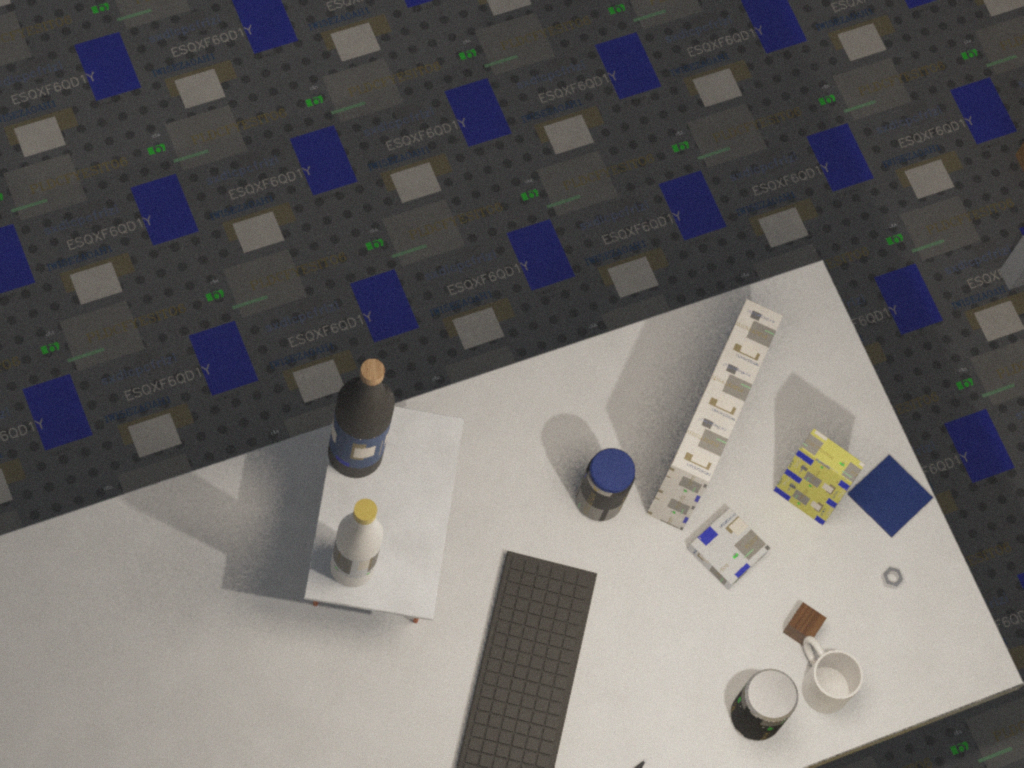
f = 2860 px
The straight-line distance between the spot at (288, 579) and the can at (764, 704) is 0.68 metres.
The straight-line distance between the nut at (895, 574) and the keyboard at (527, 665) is 0.55 metres.
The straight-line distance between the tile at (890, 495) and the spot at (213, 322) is 1.48 metres.
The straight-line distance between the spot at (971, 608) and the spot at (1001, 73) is 1.71 metres.
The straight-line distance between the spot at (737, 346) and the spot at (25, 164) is 1.73 metres.
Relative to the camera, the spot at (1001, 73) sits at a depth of 5.48 metres.
